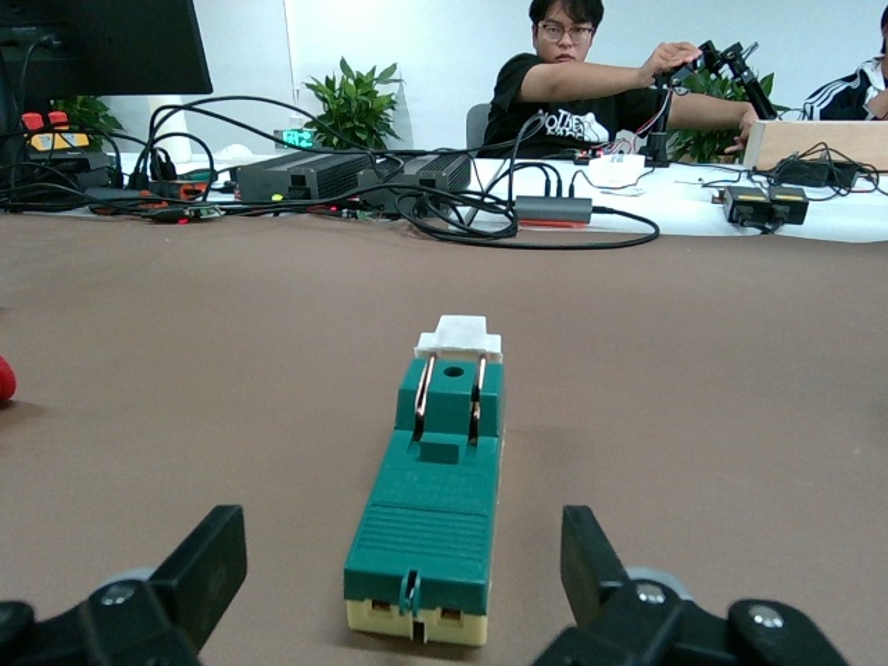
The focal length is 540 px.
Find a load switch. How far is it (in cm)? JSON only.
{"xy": [429, 508], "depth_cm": 17.9}
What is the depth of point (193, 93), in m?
0.797
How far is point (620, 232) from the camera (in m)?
0.616
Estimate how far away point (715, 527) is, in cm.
21.3
